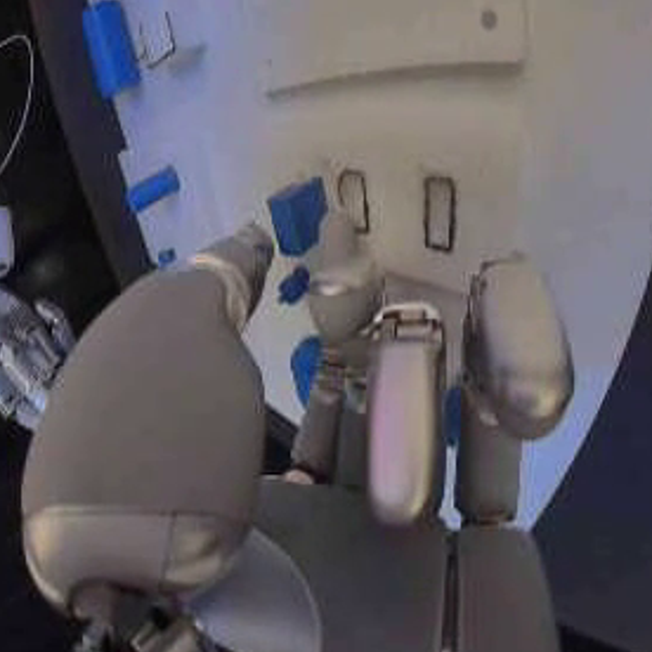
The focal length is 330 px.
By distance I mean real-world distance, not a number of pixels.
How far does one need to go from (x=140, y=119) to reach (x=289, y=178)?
0.173 metres

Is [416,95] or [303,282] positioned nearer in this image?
[416,95]

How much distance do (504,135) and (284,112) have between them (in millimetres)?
98

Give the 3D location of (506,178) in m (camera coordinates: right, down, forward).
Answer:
(0.063, -0.038, 0.097)

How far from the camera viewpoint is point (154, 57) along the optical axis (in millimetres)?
146

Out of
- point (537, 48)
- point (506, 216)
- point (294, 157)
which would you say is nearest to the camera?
point (537, 48)

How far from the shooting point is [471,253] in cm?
11.6

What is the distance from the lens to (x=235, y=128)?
0.164 meters

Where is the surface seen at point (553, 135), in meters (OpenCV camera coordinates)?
(0.076, -0.047, 0.084)

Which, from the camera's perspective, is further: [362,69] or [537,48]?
[362,69]

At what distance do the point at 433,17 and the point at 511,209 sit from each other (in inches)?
2.25

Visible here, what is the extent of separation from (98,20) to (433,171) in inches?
9.62

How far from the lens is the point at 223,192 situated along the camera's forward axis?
19.7cm

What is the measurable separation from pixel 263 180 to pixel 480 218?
11.5 cm

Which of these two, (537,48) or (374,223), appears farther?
(374,223)

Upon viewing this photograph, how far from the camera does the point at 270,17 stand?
0.111m

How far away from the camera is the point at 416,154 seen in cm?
11.0

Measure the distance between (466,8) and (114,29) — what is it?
0.781 feet

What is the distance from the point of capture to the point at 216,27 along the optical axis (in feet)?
0.440

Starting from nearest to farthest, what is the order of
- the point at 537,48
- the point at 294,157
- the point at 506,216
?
the point at 537,48 → the point at 506,216 → the point at 294,157

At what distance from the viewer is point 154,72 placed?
0.180 m

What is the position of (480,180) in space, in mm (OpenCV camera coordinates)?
(55, -39, 102)

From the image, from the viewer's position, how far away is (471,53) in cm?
8.1
